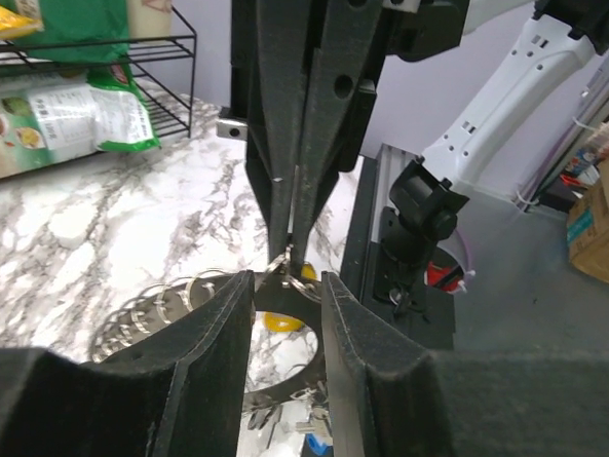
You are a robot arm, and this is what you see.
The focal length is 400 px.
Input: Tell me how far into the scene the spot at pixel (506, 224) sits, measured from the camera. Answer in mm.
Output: It's about 732 mm away.
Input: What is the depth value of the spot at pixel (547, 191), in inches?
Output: 31.5 in from the camera.
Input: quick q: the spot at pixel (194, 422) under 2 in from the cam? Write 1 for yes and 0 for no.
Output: 0
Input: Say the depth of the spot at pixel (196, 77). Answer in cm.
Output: It's 79.2 cm away.
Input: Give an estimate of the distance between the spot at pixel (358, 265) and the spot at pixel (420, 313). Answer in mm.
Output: Around 104 mm, point to point.
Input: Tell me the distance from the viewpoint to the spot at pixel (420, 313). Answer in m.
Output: It's 0.519 m away.
